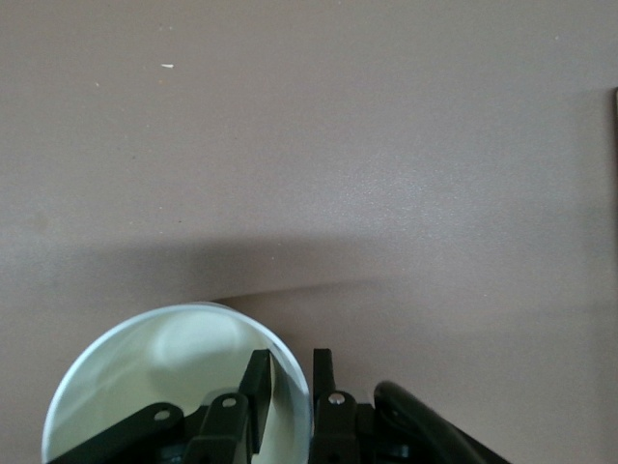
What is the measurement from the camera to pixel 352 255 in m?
0.191

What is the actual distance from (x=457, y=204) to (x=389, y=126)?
0.053m

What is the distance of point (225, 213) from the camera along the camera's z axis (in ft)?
0.637

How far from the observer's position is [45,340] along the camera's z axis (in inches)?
7.75

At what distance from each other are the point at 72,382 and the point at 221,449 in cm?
8.2

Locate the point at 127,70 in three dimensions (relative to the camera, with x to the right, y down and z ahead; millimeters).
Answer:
(-98, -87, 197)

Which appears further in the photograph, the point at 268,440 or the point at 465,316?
the point at 465,316

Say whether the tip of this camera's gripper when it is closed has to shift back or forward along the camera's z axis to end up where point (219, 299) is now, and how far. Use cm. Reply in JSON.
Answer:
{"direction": "forward", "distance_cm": 3.0}

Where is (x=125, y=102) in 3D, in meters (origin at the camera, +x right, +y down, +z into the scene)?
(-0.099, -0.069, 0.197)

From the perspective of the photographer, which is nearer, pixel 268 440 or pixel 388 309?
pixel 268 440

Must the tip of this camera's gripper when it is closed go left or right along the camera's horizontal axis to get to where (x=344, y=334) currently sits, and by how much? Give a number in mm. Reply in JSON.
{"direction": "right", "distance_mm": 28}

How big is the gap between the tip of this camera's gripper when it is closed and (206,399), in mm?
45

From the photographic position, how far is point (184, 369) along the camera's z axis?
180 millimetres

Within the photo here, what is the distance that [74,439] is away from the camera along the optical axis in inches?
5.33

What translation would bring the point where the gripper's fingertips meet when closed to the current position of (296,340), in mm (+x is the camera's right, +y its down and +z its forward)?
(3, -5, 28)

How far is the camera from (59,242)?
0.648ft

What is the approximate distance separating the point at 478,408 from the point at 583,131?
150mm

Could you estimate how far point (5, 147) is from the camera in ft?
0.654

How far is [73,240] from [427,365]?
19.6 centimetres

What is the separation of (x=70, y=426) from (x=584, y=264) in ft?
0.779

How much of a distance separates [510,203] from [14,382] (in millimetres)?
275

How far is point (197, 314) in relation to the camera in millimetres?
180

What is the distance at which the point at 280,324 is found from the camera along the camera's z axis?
19.2 centimetres

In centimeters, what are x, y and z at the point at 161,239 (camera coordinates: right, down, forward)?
(-7.8, 0.3, 19.5)
